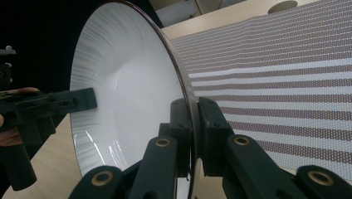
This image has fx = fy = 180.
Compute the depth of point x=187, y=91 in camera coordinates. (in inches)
That's 3.4 inches.
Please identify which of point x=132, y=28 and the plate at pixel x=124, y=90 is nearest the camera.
It looks like point x=132, y=28 is nearer.
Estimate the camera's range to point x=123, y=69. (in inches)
About 7.2 inches from the camera.
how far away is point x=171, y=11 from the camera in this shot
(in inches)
About 83.8 inches.
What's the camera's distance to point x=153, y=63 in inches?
Point x=153, y=63 sits about 6.1 inches away.
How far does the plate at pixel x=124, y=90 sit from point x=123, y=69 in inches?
About 0.9 inches, straight-line.
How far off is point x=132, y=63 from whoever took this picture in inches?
6.9 inches or so.
